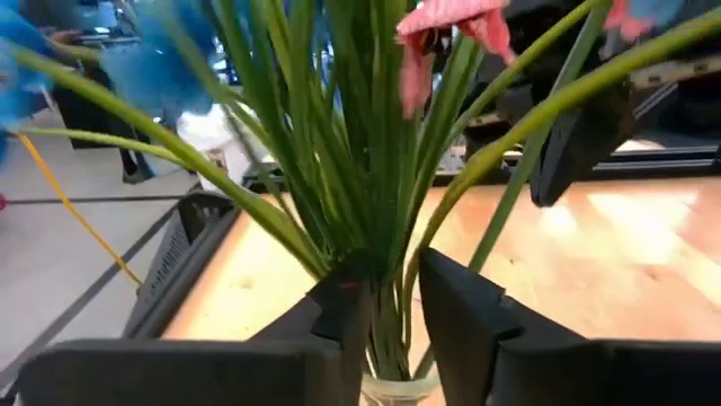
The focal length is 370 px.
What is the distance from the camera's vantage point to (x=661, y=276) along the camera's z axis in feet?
1.154

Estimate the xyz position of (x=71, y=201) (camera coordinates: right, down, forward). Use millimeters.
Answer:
(-2054, -38, 2538)

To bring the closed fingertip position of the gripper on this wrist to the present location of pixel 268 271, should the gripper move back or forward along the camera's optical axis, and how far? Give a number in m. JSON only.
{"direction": "forward", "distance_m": 0.278}

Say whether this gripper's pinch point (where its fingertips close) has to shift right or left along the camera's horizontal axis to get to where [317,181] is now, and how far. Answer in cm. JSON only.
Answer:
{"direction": "left", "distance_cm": 2.4}

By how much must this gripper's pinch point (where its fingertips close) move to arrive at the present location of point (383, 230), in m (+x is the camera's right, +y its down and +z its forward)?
(-0.004, -0.012, 0.003)

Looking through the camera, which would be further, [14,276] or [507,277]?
[14,276]

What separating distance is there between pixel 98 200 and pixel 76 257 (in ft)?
2.500

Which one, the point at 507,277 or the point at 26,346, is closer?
the point at 507,277

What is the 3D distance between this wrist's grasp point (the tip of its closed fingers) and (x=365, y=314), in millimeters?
29

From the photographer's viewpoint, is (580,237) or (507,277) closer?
(507,277)

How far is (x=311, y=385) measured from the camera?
36 millimetres

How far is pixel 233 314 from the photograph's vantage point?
332 millimetres

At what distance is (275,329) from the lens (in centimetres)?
6.1

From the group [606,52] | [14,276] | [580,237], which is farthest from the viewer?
[14,276]

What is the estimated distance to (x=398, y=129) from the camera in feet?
0.331

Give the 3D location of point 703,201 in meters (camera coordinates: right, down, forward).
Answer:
(0.454, -0.007, 0.481)

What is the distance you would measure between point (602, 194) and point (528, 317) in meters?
0.544

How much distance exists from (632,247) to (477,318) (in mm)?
432

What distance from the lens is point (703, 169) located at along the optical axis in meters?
0.549

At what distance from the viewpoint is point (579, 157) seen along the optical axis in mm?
229

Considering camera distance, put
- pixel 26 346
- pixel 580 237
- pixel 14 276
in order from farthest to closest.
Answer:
pixel 14 276 → pixel 26 346 → pixel 580 237

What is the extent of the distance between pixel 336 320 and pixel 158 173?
3.299m

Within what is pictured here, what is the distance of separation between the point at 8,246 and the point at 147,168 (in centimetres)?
105.1

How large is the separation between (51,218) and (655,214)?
3.049 m

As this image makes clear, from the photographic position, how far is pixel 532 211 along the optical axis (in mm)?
480

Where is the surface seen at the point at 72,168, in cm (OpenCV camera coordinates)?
(-249.1, -32.6, 308.9)

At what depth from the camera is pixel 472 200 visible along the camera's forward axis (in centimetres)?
51.2
